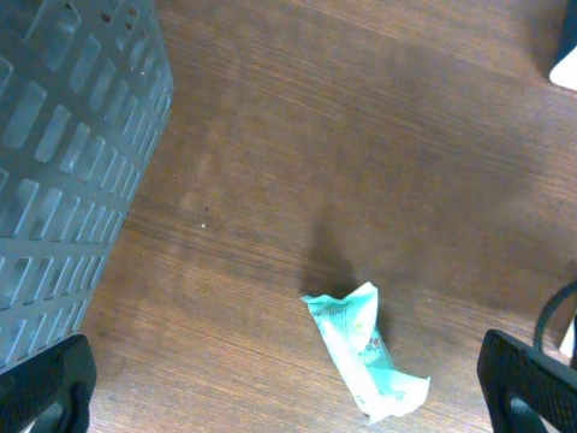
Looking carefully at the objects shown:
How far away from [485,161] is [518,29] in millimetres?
154

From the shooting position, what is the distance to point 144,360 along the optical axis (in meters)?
0.34

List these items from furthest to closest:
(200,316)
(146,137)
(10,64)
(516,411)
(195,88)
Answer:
(195,88)
(200,316)
(146,137)
(10,64)
(516,411)

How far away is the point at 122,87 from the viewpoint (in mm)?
236

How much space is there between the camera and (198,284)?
35.7 cm

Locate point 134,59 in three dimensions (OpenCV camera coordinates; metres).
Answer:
(-0.095, -0.097, 0.239)

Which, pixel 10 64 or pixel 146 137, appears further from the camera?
pixel 146 137

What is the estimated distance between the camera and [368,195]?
1.237 feet

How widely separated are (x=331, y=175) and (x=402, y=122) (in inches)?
3.59

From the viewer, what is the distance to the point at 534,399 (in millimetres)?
75

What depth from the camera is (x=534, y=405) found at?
0.07 m

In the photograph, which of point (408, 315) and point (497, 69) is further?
point (497, 69)

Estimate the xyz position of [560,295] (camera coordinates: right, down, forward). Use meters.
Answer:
(0.263, 0.076, 0.372)

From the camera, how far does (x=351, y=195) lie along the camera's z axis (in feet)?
1.23

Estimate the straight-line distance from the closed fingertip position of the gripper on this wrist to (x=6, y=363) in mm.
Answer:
207

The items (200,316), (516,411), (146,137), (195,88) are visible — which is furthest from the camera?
(195,88)

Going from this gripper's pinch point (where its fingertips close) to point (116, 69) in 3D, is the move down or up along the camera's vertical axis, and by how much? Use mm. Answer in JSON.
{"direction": "up", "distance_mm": 117}

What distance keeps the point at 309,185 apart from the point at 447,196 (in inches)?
5.36

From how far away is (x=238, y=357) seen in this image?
0.35 meters

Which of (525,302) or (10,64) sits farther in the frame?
(525,302)

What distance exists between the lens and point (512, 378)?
0.268 feet

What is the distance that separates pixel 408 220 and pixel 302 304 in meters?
0.13

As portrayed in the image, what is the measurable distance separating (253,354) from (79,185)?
0.21 m

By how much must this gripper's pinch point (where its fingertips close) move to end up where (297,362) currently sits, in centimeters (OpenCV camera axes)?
(0.9, 9.8, 25.7)

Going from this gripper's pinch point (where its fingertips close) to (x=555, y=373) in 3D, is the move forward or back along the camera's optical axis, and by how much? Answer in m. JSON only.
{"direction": "back", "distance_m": 0.022}

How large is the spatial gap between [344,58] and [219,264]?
240 millimetres

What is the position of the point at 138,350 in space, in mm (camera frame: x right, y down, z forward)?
(-133, 119, 346)
